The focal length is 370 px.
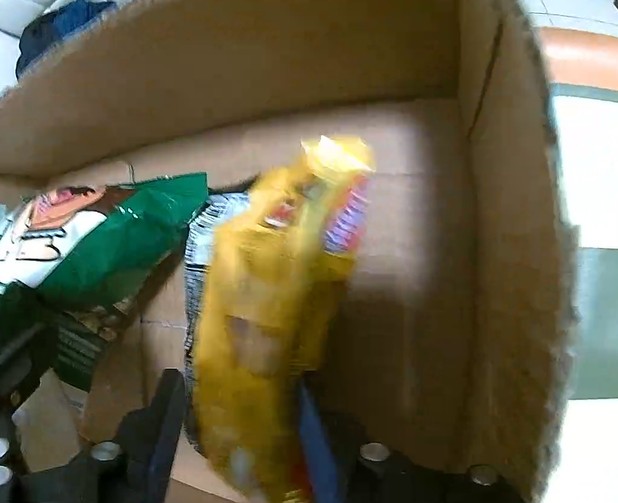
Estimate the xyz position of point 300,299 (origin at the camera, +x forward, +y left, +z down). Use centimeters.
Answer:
(11.1, 0.3, 1.4)

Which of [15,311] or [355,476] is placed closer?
[355,476]

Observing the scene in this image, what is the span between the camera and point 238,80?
5.56 inches

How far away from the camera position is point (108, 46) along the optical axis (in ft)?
0.33

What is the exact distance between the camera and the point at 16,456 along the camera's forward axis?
0.06 meters

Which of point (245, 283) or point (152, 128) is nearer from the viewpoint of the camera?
point (245, 283)

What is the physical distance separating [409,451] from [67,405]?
170mm

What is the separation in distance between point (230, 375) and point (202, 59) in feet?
0.38

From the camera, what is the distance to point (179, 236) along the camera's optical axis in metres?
0.17

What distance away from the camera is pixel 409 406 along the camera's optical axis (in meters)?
0.16

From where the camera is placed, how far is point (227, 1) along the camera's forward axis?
0.294 ft

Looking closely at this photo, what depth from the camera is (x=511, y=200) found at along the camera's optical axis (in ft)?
0.30

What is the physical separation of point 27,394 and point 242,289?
0.08 metres

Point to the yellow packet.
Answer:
(277, 333)

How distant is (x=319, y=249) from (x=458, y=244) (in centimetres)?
7.5

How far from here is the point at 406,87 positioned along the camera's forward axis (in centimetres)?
14.7

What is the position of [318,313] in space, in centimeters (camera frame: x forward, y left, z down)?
(11.5, -0.3, 1.9)
